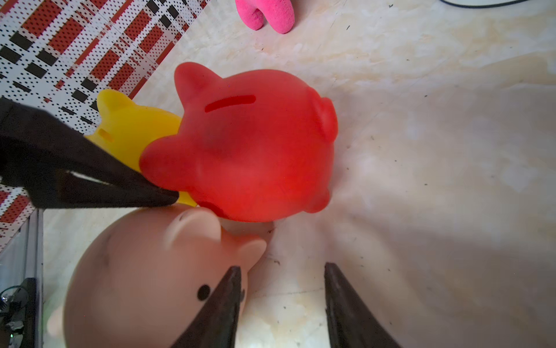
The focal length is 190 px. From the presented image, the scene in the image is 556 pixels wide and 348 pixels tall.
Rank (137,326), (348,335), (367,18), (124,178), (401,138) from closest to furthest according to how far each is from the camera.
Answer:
(348,335)
(137,326)
(124,178)
(401,138)
(367,18)

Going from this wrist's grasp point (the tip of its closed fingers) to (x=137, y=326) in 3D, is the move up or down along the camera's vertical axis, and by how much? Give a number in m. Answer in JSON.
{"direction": "down", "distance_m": 0.019}

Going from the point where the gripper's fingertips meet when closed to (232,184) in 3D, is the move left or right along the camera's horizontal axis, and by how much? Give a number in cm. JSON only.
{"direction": "left", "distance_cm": 2.7}

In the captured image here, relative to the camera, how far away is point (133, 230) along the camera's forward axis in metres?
0.110

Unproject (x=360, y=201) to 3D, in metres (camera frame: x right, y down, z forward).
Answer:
(0.066, 0.023, 0.157)

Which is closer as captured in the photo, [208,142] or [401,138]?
[208,142]

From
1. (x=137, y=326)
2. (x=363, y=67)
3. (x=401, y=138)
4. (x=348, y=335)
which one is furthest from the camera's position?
(x=363, y=67)

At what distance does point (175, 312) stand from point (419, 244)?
0.500 feet

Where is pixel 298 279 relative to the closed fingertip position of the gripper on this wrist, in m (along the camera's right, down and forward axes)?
(0.015, 0.030, 0.059)

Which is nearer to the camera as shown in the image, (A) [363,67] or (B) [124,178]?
(B) [124,178]

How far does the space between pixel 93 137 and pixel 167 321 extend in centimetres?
17.3

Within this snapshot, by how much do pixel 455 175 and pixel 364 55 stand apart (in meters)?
0.145

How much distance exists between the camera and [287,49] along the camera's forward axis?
0.907 ft

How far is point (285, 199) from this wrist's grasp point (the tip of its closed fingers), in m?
0.041

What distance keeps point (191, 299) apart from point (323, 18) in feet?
1.072

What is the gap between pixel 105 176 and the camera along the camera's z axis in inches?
4.38

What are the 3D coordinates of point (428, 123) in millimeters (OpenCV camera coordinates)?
(121, -36, 158)

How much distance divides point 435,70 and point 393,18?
0.288ft

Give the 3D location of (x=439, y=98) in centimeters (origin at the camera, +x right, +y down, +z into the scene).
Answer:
(13.3, -5.6, 16.2)

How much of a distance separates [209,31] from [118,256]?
468 millimetres

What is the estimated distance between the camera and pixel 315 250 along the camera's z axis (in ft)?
0.517

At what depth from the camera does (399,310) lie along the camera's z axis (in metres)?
0.123

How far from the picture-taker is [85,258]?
110 millimetres

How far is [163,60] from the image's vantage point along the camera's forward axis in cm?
48.0

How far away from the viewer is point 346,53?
0.226m

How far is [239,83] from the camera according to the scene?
11.1 cm

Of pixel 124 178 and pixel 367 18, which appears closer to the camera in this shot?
pixel 124 178
